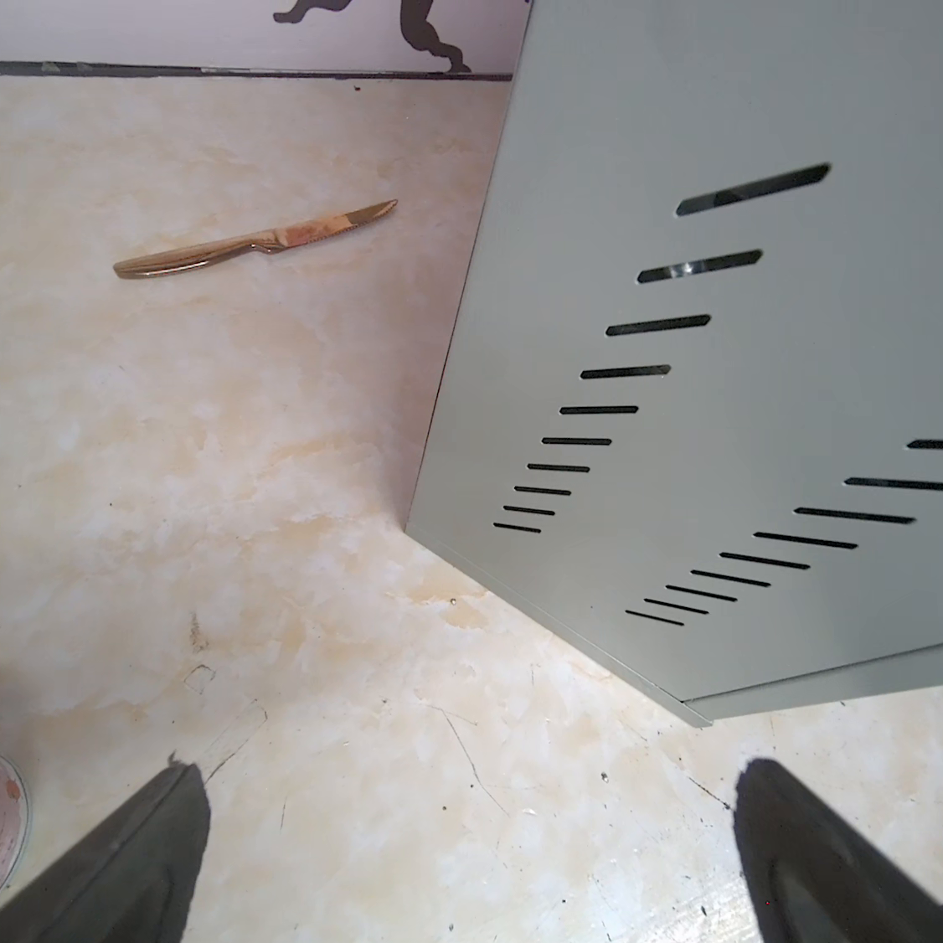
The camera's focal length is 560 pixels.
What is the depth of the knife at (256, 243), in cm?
41.2
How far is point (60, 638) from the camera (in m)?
0.293
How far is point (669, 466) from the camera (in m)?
0.187
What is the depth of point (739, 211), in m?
0.119
